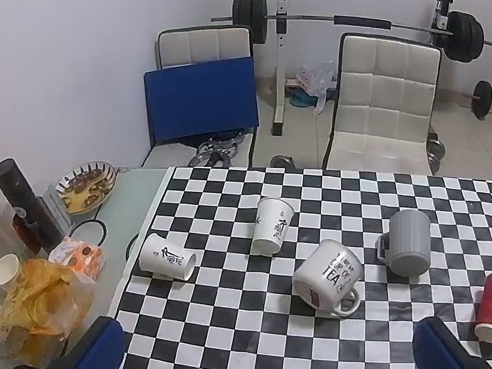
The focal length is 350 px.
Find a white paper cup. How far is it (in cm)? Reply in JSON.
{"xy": [272, 225], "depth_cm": 65.5}
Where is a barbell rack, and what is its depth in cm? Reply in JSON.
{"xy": [281, 16], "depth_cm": 185.6}
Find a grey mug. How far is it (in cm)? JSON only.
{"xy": [407, 249], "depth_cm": 59.1}
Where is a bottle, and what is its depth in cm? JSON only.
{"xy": [26, 199], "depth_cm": 54.7}
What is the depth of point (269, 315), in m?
0.597
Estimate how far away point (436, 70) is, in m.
1.182
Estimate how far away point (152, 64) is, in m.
1.347
